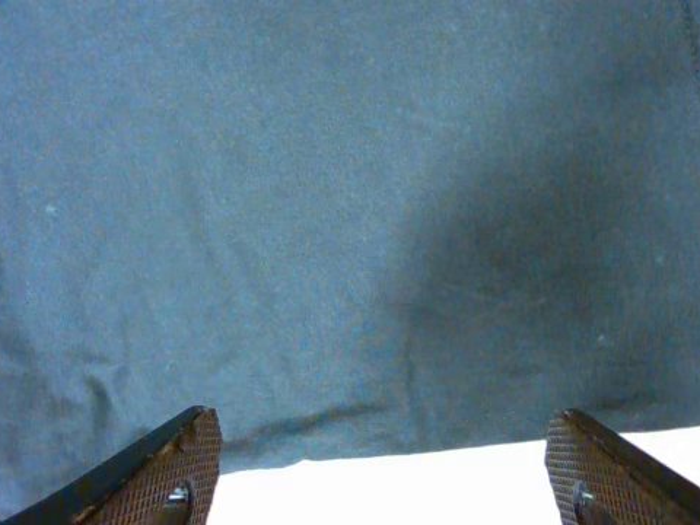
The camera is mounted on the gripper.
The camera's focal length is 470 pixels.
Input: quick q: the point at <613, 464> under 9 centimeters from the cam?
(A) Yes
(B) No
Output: A
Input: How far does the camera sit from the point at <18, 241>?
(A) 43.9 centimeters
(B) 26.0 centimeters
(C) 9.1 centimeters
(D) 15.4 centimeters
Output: B
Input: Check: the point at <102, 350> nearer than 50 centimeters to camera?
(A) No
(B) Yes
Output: B
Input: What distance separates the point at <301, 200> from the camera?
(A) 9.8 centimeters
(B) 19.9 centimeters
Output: B
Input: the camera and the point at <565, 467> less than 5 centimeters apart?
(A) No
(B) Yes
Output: A
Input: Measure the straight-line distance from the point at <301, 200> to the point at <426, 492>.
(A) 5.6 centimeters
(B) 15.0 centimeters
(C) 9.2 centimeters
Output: B
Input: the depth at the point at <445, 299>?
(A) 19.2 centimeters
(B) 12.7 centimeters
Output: A
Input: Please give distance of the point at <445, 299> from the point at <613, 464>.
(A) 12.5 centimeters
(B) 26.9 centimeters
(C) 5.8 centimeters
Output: A
